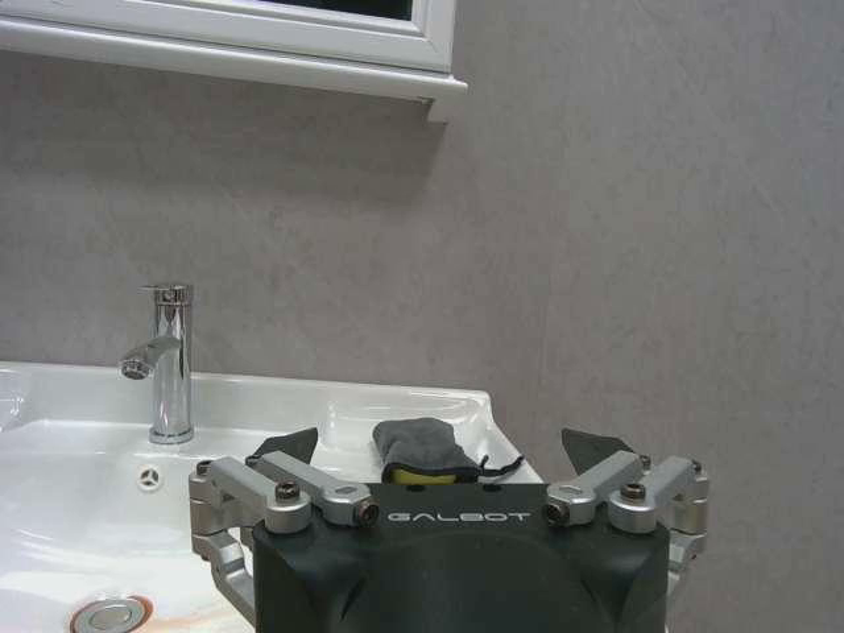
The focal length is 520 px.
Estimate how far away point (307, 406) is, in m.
0.685
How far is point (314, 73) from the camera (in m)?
0.573
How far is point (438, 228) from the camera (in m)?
0.714
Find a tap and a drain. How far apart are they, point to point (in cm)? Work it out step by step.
Tap: pixel (174, 317), depth ≈ 59.6 cm
Drain: pixel (124, 613), depth ≈ 49.9 cm
Gap in the image plane ≈ 29.1 cm
Depth gap = 59.6 - 49.9 = 9.7 cm
Distance = √(gap in the image plane² + depth gap²) = √(29.1² + 9.7²) = 30.7 cm
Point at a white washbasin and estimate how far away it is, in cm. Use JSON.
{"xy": [92, 530], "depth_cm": 55.8}
